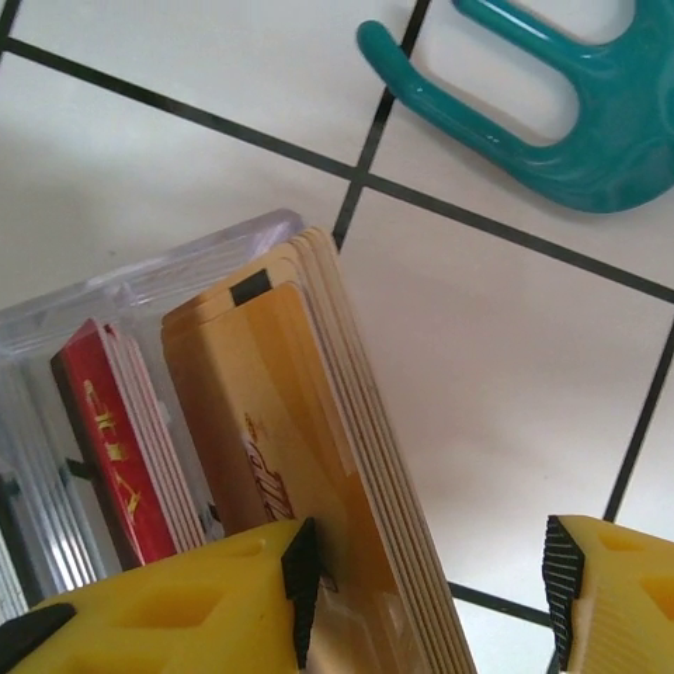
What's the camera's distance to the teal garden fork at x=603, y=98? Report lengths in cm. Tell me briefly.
The distance between the lens and the teal garden fork at x=603, y=98 is 14.9 cm.
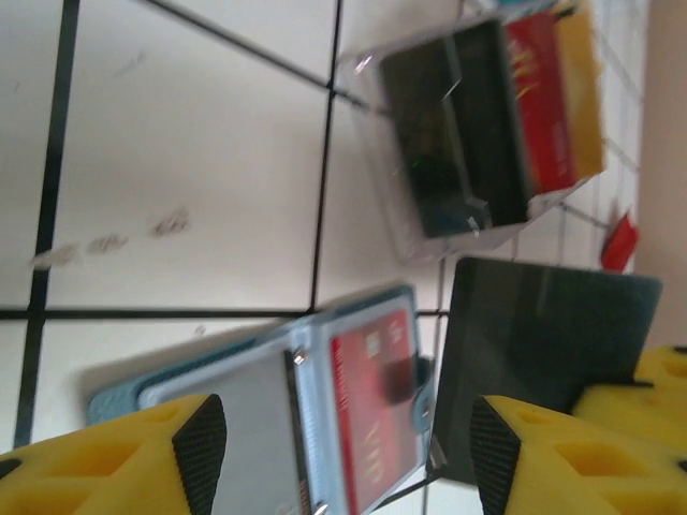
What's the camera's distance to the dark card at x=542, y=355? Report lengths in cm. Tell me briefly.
The distance between the lens and the dark card at x=542, y=355 is 12.7 cm.
